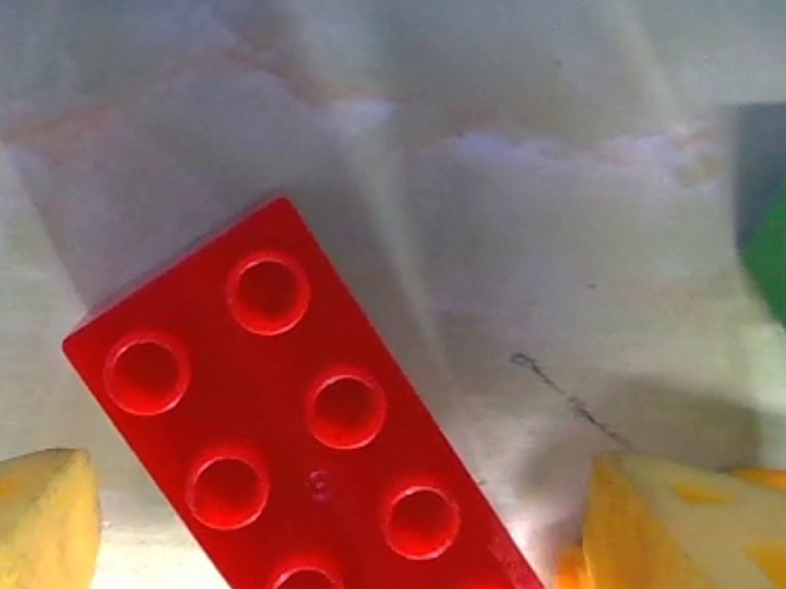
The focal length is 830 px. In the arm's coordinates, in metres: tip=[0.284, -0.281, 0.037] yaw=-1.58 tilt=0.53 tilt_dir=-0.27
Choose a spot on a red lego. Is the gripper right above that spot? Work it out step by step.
Red lego: at (321, 447)
Going straight down, the gripper lands at: (340, 441)
Offset right in the image ≈ -0.003 m
Offset up in the image ≈ -0.001 m
Image right, in the arm's axes = (cos(yaw), sin(yaw)) = (cos(-1.58), sin(-1.58)) = (-0.009, -1.000)
Image up, in the arm's axes = (-sin(yaw), cos(yaw)) = (1.000, -0.009)
Move = offset right × image right + offset up × image up = -0.003 × (-0.009, -1.000) + (-0.001) × (1.000, -0.009) = (-0.001, 0.003) m
Target = tip + move = (0.284, -0.281) + (-0.001, 0.003) = (0.283, -0.278) m
Distance to move = √((-0.001)² + 0.003²) = 0.003 m
Lined up (within 0.02 m)? 0.003 < 0.02, so yes
